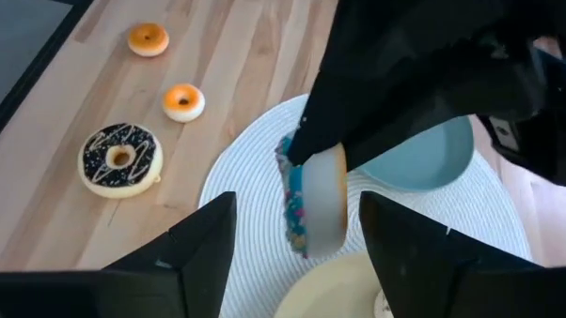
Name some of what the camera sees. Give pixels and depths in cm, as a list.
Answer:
- small donut (321, 200): 9.9 cm

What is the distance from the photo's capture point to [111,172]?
29.6cm

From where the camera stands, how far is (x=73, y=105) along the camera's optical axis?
0.35 m

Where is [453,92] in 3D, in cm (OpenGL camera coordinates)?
(5.7, 2.2, -10.3)

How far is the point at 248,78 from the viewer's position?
0.40m

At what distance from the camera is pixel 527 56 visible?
0.10 m

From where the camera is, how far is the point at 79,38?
0.39m

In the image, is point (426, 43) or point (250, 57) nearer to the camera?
point (426, 43)

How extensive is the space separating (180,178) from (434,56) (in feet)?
0.94

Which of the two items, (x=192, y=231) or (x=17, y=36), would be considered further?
(x=17, y=36)

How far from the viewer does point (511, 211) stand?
37.2cm

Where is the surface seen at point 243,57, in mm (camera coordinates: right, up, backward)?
(-55, 138, -415)

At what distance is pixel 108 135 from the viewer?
31.2 centimetres

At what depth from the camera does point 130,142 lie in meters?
0.31

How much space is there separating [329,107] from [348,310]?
25.9 centimetres

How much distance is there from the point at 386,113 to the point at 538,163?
0.286 feet

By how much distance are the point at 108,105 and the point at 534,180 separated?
1.764 feet

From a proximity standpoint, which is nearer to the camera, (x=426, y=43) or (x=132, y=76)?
(x=426, y=43)
